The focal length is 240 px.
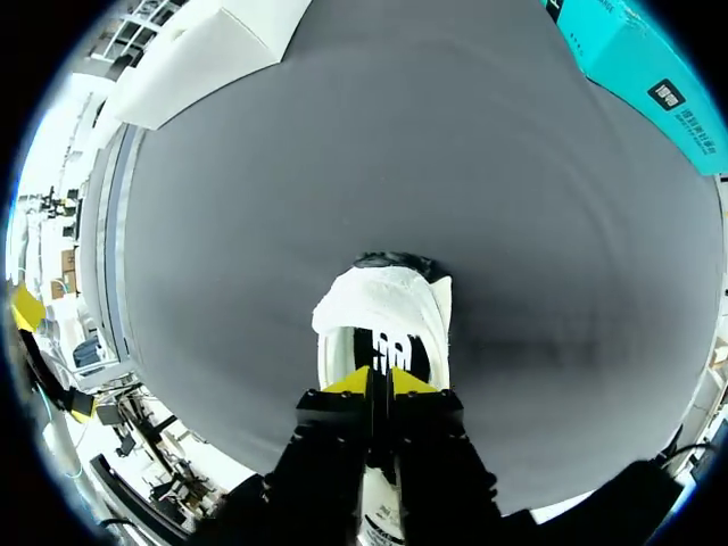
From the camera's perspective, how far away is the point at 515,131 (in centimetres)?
16.4

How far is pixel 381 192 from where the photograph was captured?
0.20 metres

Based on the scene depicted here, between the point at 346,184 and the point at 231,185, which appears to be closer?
the point at 346,184

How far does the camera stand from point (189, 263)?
0.25 m

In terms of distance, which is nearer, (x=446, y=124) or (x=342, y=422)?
(x=342, y=422)

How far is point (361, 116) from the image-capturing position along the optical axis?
19.0 cm

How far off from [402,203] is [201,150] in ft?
0.99

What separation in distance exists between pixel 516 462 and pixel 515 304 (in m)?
0.23

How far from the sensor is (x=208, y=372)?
27.5 centimetres

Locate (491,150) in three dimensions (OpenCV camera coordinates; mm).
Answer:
(98, -114, 173)

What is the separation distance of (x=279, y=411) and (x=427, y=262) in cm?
25.5

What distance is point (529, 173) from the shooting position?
0.17m

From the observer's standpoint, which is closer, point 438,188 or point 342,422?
point 342,422

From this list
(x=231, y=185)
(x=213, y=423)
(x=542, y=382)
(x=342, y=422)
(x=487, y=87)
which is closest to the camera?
(x=342, y=422)

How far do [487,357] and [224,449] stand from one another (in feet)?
1.67

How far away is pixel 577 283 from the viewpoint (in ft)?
0.56

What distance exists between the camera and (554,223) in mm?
170

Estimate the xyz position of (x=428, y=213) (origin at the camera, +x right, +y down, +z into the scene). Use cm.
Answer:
(3.9, -5.6, 19.2)

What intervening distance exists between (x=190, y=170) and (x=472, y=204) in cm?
37.5

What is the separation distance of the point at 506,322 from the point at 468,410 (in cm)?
10.0

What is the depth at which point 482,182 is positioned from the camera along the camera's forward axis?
179 mm

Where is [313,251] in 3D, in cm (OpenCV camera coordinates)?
(-6.3, -2.6, 21.5)

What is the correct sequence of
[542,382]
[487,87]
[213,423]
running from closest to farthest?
[487,87], [542,382], [213,423]
